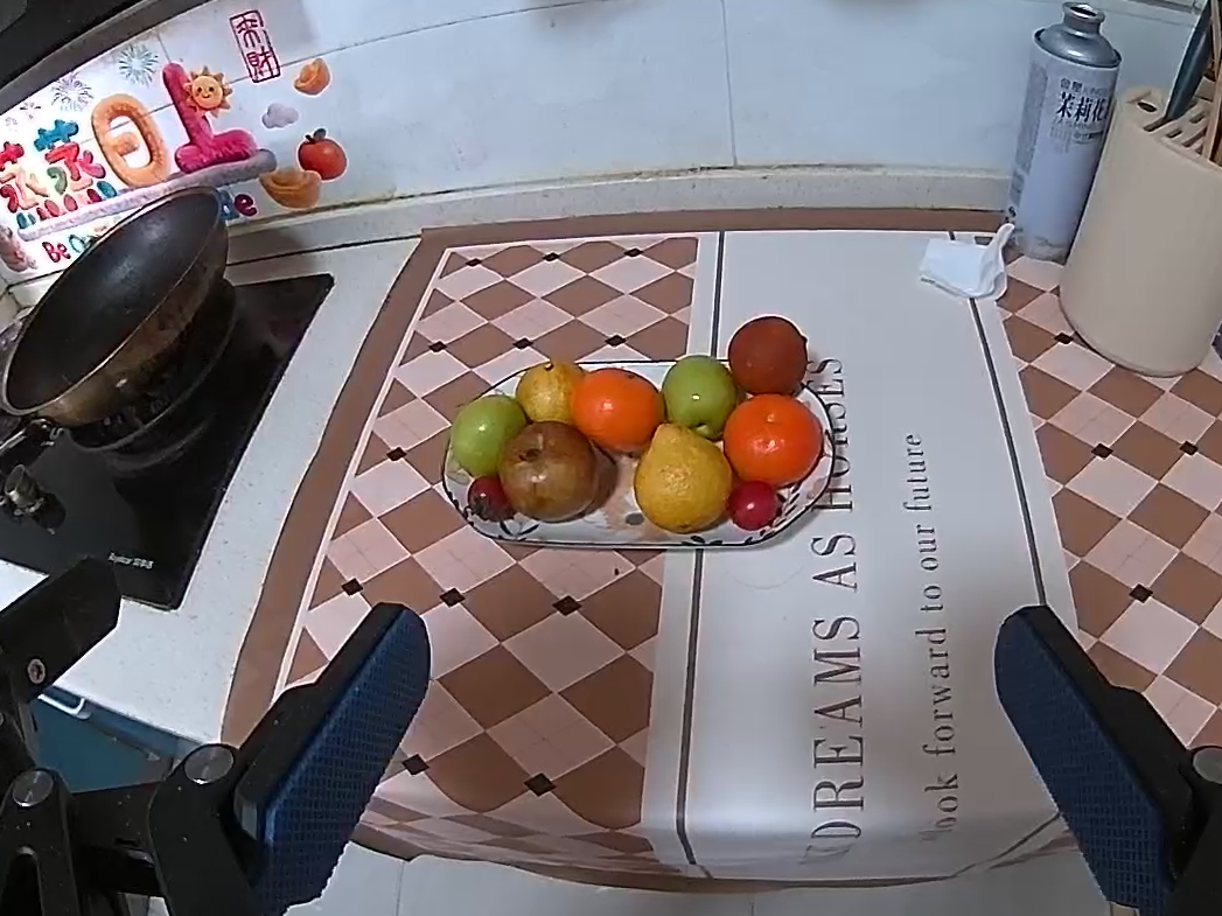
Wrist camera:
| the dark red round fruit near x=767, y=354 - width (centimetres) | 5.5 |
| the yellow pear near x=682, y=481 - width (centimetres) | 6.1 |
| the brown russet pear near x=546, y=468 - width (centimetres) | 7.1 |
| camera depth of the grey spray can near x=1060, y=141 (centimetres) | 54.5 |
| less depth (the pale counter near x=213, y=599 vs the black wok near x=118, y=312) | pale counter |
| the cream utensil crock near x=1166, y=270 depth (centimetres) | 46.4 |
